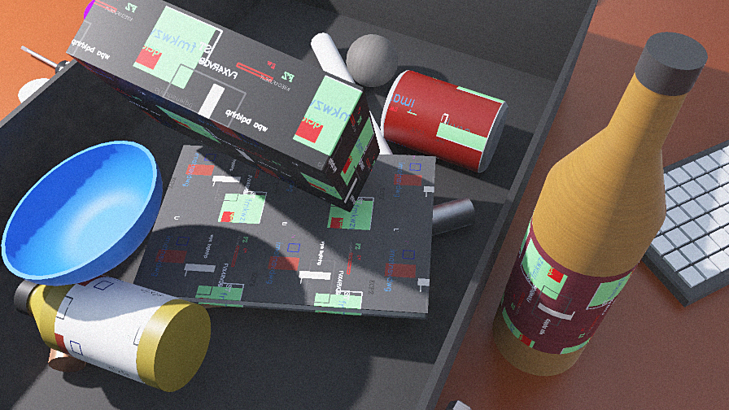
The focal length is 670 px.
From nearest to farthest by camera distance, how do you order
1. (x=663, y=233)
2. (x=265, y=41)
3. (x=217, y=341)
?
(x=217, y=341)
(x=663, y=233)
(x=265, y=41)

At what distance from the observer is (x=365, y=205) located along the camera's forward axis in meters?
0.58

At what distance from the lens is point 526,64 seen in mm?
773

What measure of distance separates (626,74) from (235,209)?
494 mm

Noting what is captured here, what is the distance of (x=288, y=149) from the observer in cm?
43.1

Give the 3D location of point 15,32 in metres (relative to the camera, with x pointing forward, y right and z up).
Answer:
(0.802, -0.418, 0.207)

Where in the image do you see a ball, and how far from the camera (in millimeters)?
(372,60), 707 millimeters

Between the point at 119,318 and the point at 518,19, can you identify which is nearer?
the point at 119,318

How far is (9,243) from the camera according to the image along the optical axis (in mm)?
497

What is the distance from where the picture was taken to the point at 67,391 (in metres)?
0.52

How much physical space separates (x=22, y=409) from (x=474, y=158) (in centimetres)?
43.6

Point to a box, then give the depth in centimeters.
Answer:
[233, 94], 44.1 centimeters

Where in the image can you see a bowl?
(84,215)

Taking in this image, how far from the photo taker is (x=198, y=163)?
2.049 ft

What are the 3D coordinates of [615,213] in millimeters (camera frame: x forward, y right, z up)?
(393, 147, -5)

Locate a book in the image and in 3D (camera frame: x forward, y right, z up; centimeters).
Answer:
(293, 240), at (56.5, -6.0, -3.0)

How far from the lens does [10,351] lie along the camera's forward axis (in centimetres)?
54.3

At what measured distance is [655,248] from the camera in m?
0.61

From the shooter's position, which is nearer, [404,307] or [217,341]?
[404,307]

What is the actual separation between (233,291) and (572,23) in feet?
1.49

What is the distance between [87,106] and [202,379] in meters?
0.28
